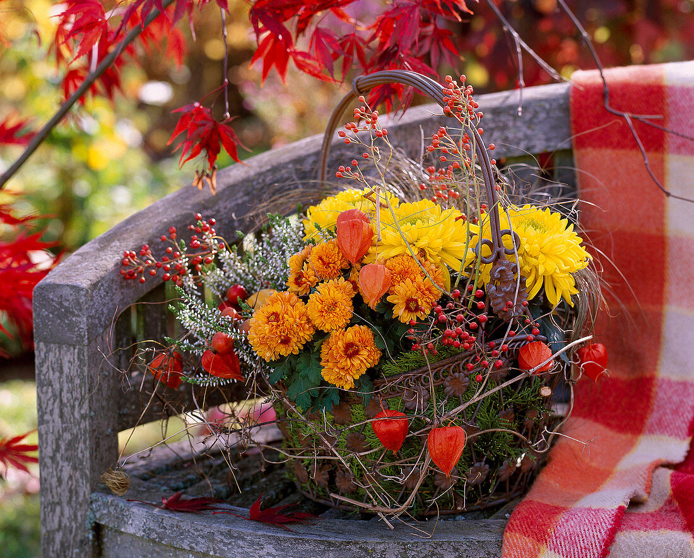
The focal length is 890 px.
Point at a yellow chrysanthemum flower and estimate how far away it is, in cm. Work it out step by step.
Pixel: (539, 251)
Edge pixels: (485, 219), (575, 281)
Apparent size = √((575 − 485)² + (281 − 219)²) = 109 px
Real size ≈ 10.2 cm
Depth = focal length × real size ÷ apparent size = 890 × 10.2 ÷ 109 = 83.3 cm
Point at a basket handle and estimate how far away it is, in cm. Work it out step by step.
Pixel: (438, 98)
Edge pixels: (354, 79), (518, 242)
Apparent size = √((518 − 354)² + (242 − 79)²) = 231 px
Real size ≈ 22.0 cm
Depth = focal length × real size ÷ apparent size = 890 × 22.0 ÷ 231 = 84.8 cm
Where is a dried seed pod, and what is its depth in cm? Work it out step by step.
Pixel: (354, 235)
Edge pixels: (352, 209), (356, 262)
Apparent size = √((356 − 352)² + (262 − 209)²) = 53 px
Real size ≈ 4.9 cm
Depth = focal length × real size ÷ apparent size = 890 × 4.9 ÷ 53 = 82.3 cm
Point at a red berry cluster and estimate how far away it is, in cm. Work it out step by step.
Pixel: (472, 330)
Edge pixels: (409, 325), (546, 339)
Apparent size = √((546 − 409)² + (339 − 325)²) = 138 px
Real size ≈ 12.6 cm
Depth = focal length × real size ÷ apparent size = 890 × 12.6 ÷ 138 = 81.3 cm
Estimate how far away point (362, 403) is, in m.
0.85
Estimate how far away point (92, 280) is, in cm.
94.3
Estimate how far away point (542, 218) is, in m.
0.85
